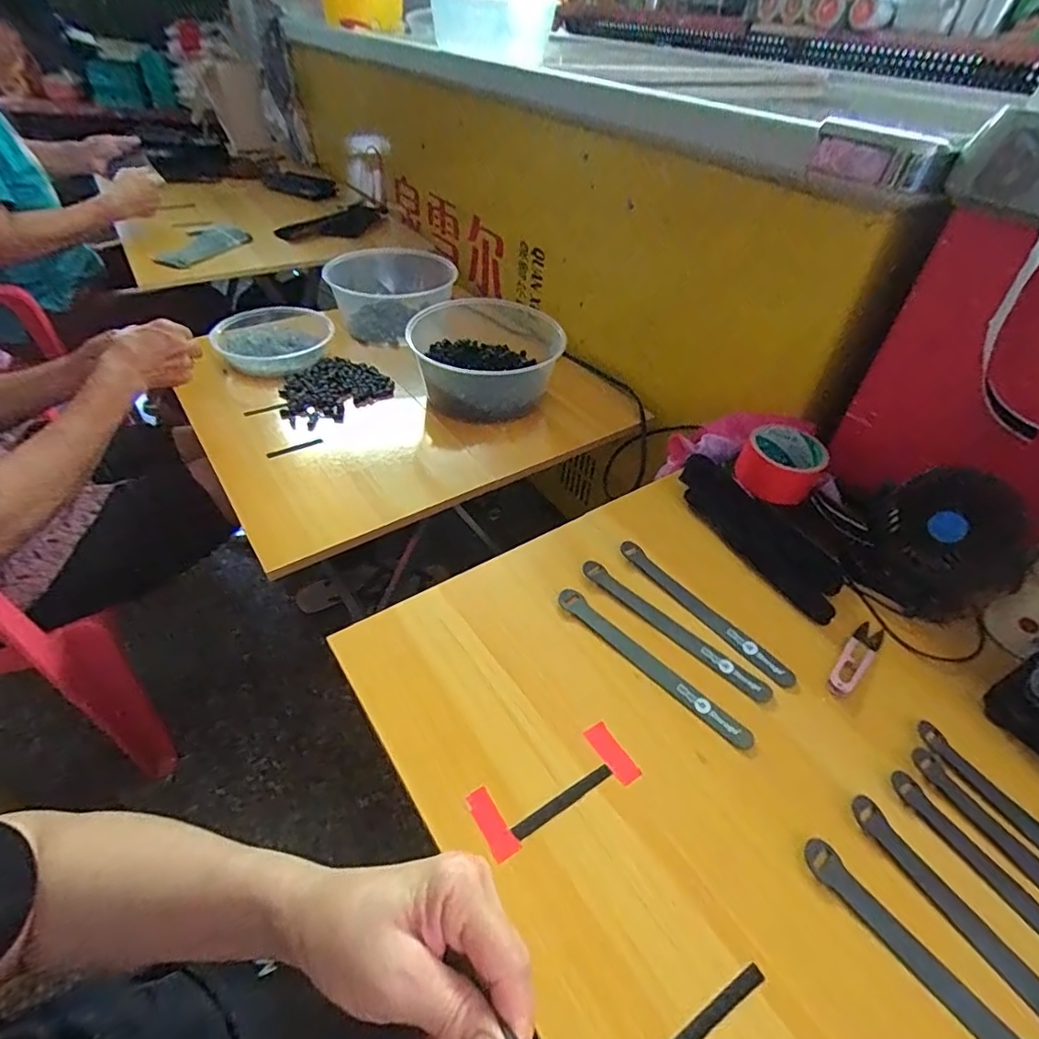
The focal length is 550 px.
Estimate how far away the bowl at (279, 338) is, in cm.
95.8
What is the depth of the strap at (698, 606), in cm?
52.6
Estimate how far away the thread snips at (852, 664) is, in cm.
49.5
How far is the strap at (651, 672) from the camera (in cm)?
48.1
